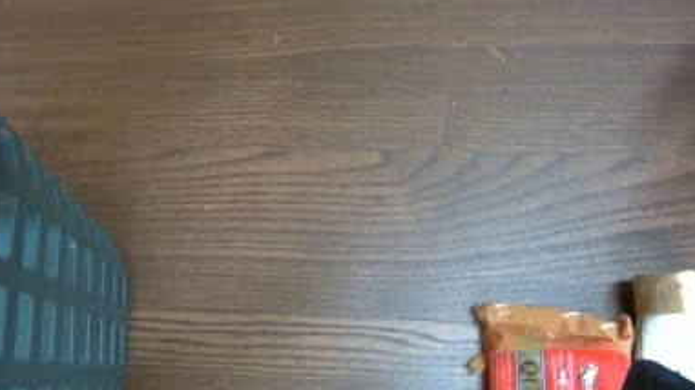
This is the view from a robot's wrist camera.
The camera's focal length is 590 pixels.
[request] Pixel (489, 82) — depth in centimetres?
[reply] 46.2
[request] Camera-to-pixel (46, 37) range in centimetres?
[reply] 48.0
[request] Pixel (528, 290) closer than pixel (2, 2)? (yes/no)
[reply] Yes
[request] Which is closer to the camera if you compare pixel (489, 334) and pixel (62, 46)?
[reply] pixel (489, 334)
[request] Please determine how far apart pixel (2, 2) and pixel (528, 290) are. (Unit: centimetres)
[reply] 49.1
